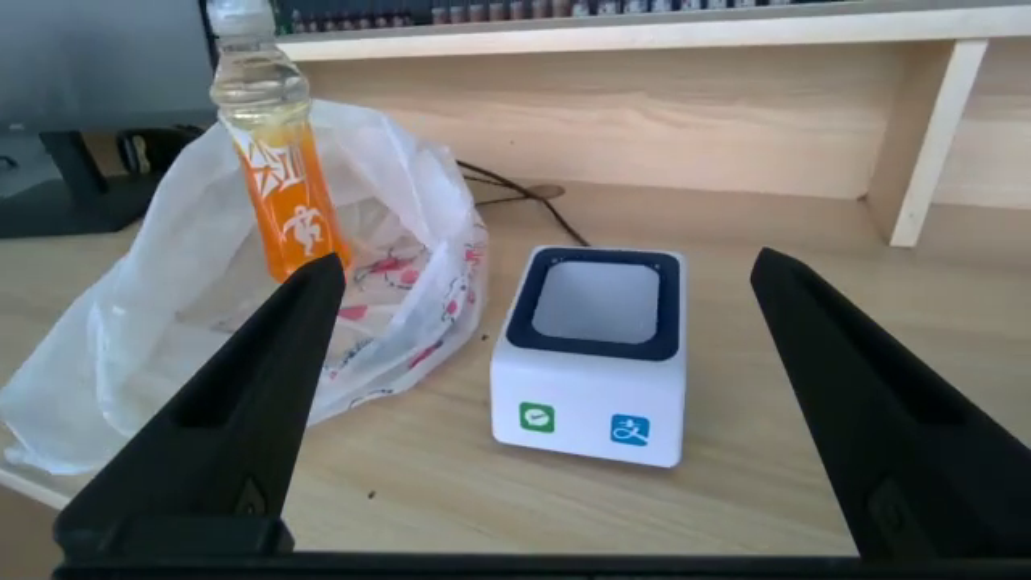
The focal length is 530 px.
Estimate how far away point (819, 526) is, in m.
0.25
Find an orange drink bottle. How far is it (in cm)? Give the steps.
Pixel: (284, 153)
Edge pixels: (234, 146), (311, 128)
Size in pixels = sqrt((311 - 234)^2 + (146 - 128)^2) = 79 px
True size ≈ 5.7 cm
Distance = focal length * true size / size in pixels = 530 * 5.7 / 79 = 38.2 cm
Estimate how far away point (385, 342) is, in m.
0.37
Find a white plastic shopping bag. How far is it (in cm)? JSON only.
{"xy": [178, 337], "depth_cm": 39.1}
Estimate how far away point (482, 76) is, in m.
0.62
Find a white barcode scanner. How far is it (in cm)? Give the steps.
Pixel: (588, 355)
Edge pixels: (494, 351), (685, 360)
Size in pixels = sqrt((685 - 494)^2 + (360 - 351)^2) = 191 px
True size ≈ 9.6 cm
Distance = focal length * true size / size in pixels = 530 * 9.6 / 191 = 26.6 cm
